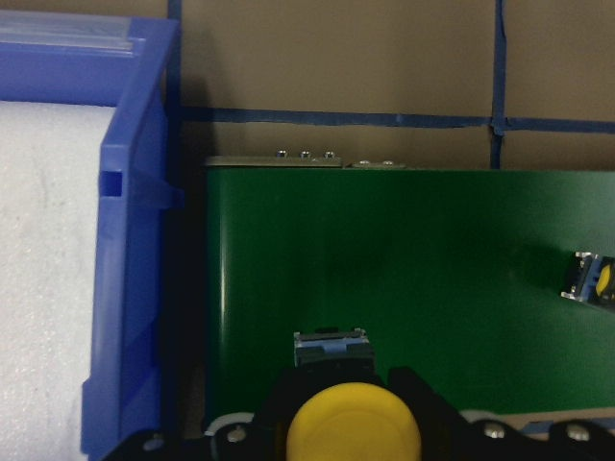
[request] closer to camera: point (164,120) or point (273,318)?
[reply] Point (273,318).
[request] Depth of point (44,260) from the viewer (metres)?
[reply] 0.280 metres.
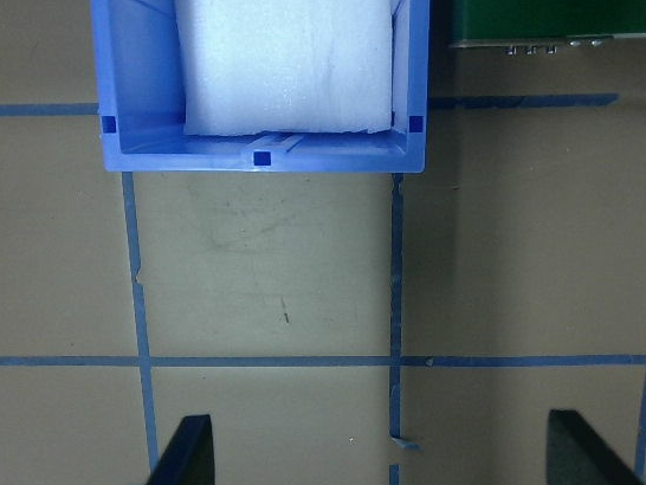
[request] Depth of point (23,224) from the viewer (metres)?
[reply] 0.505 metres.
